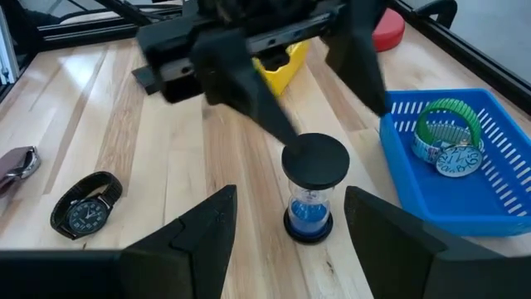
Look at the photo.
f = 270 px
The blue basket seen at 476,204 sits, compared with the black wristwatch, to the right in the photo.
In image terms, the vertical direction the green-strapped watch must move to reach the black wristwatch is down.
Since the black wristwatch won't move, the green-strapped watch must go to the left in the image to meet it.
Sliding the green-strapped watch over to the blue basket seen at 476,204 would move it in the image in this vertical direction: down.
